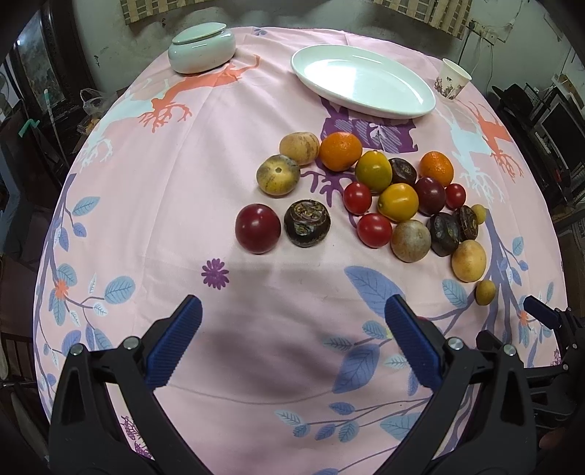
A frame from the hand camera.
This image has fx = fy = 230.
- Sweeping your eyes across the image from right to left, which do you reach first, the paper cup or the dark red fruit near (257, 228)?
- The paper cup.
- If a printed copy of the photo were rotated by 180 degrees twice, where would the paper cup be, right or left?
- Right.
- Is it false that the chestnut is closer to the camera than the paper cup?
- No.
